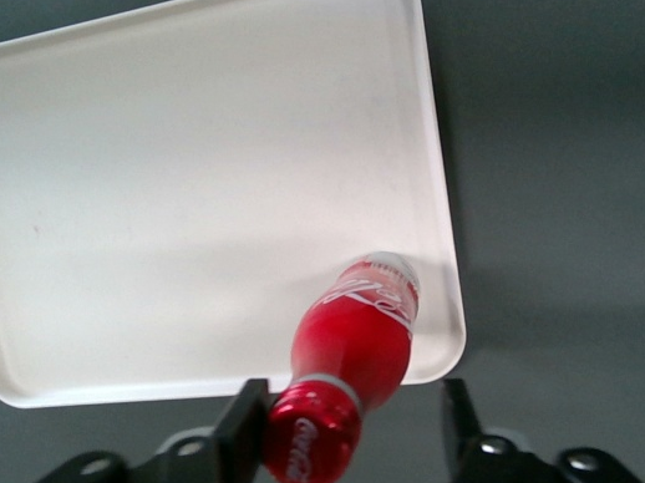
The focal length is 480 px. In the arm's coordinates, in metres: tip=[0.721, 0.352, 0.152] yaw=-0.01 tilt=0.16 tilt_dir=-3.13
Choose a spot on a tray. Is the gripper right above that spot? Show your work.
Tray: pixel (199, 186)
Where the gripper would land: (349, 400)
Offset right in the image ≈ -0.140 m
Offset up in the image ≈ 0.067 m
Image right, in the arm's axes = (cos(yaw), sin(yaw)) = (cos(-0.01), sin(-0.01)) = (1.000, -0.010)
Image up, in the arm's axes = (-sin(yaw), cos(yaw)) = (0.010, 1.000)
Move = offset right × image right + offset up × image up = -0.140 × (1.000, -0.010) + 0.067 × (0.010, 1.000) = (-0.139, 0.068) m
Target = tip + move = (0.721, 0.352) + (-0.139, 0.068) = (0.582, 0.420) m
Length of the move = √((-0.139)² + 0.068²) = 0.155 m
Lined up (within 0.02 m)? 0.155 ≥ 0.02, so no
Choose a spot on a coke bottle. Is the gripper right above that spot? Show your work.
Coke bottle: pixel (355, 340)
Where the gripper would land: (349, 400)
Offset right in the image ≈ -0.002 m
Offset up in the image ≈ 0.013 m
Image right, in the arm's axes = (cos(yaw), sin(yaw)) = (cos(-0.01), sin(-0.01)) = (1.000, -0.010)
Image up, in the arm's axes = (-sin(yaw), cos(yaw)) = (0.010, 1.000)
Move = offset right × image right + offset up × image up = -0.002 × (1.000, -0.010) + 0.013 × (0.010, 1.000) = (-0.002, 0.013) m
Target = tip + move = (0.721, 0.352) + (-0.002, 0.013) = (0.719, 0.365) m
Length of the move = √((-0.002)² + 0.013²) = 0.013 m
Lined up (within 0.02 m)? 0.013 < 0.02, so yes
